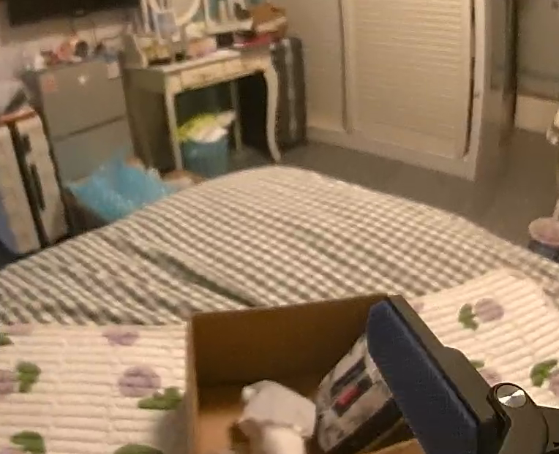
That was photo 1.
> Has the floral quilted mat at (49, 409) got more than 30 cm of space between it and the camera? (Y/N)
Y
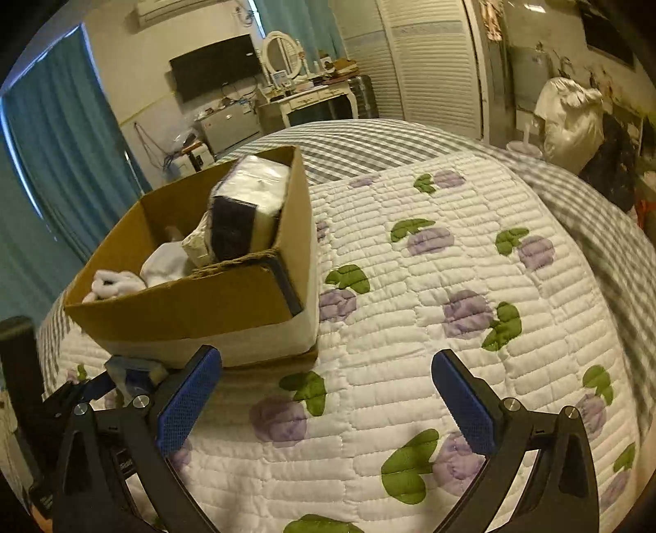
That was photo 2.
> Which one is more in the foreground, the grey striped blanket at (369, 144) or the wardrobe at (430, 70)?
The grey striped blanket
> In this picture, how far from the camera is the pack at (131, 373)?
15 cm
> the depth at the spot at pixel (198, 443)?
15 cm
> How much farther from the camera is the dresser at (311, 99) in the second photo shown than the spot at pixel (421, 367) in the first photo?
160 cm
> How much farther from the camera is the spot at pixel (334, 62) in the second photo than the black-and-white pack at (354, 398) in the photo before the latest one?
133 cm
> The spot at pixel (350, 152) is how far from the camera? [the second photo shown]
40 cm
